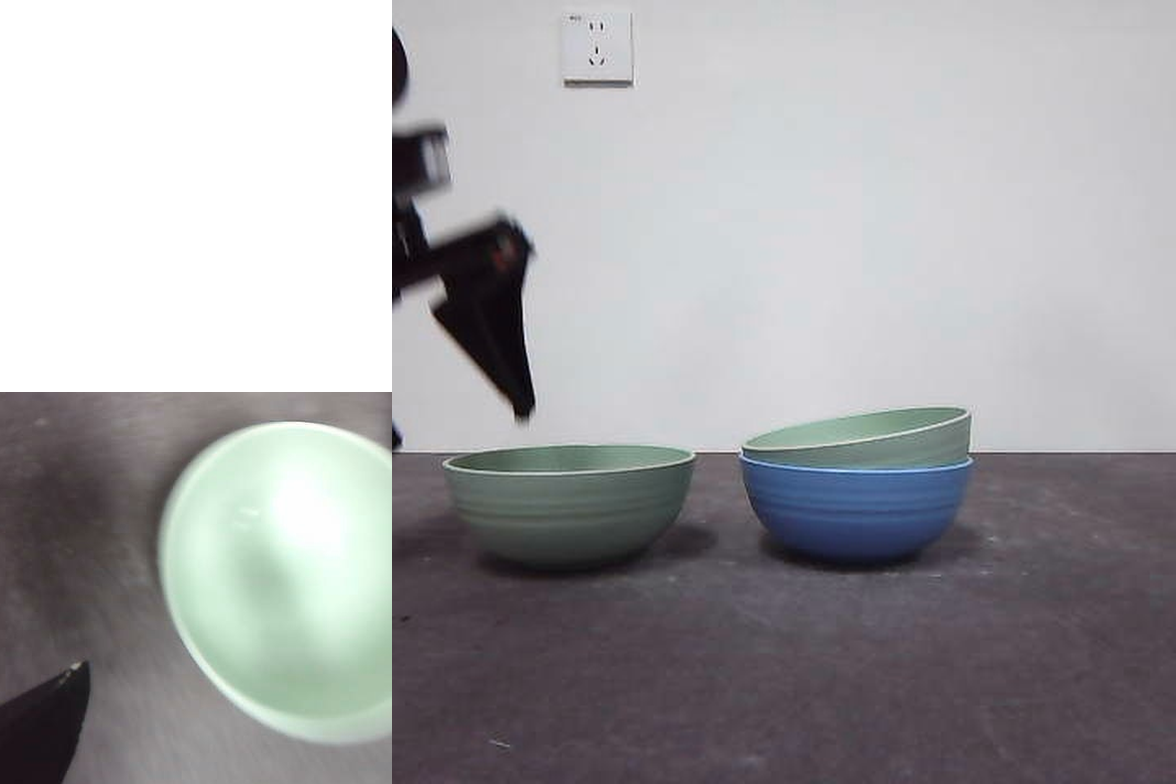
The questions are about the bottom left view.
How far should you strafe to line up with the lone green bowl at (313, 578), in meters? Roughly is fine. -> right by 0.03 meters
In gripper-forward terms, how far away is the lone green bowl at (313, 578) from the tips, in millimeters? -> 135 millimeters
